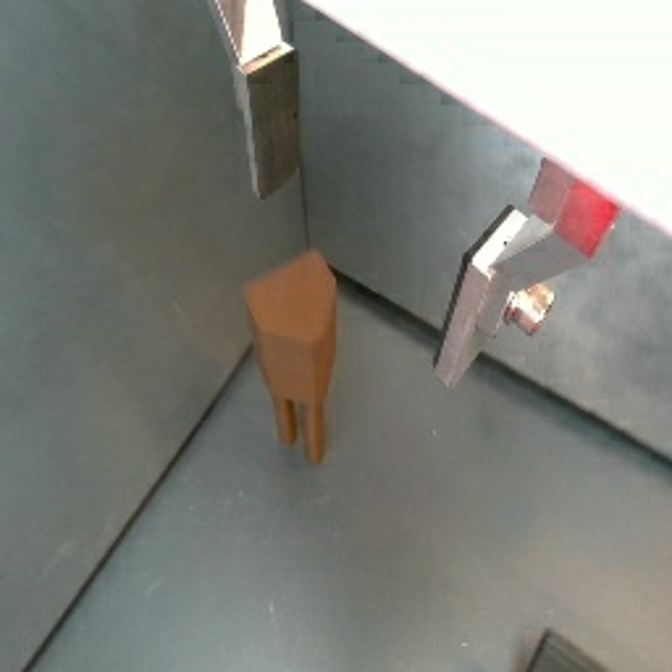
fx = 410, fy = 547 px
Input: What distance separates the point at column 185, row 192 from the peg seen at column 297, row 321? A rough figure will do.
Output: The straight-line distance between the point at column 185, row 192 and the peg seen at column 297, row 321 is 13 cm.
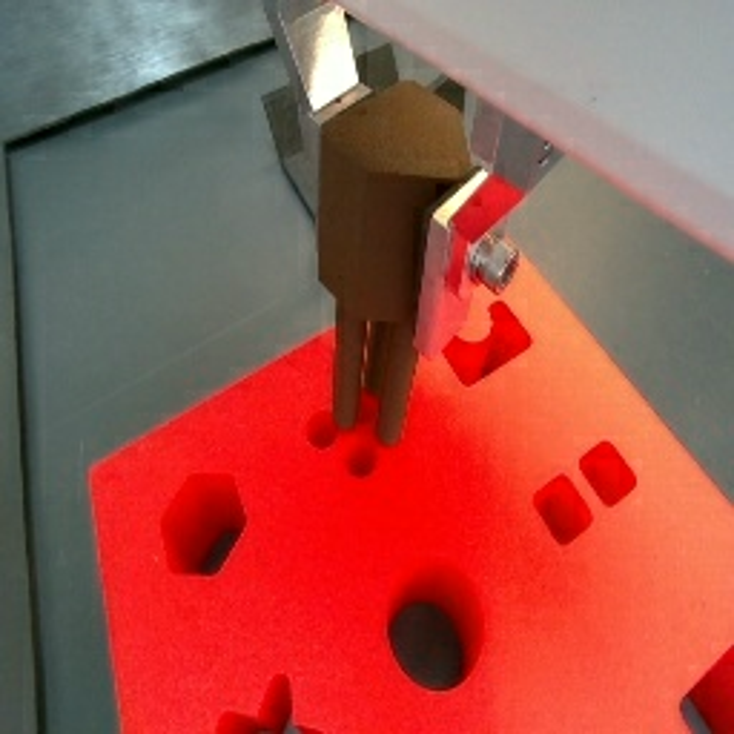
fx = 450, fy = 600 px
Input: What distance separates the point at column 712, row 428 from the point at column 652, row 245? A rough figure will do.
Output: The straight-line distance between the point at column 712, row 428 and the point at column 652, row 245 is 11 cm.
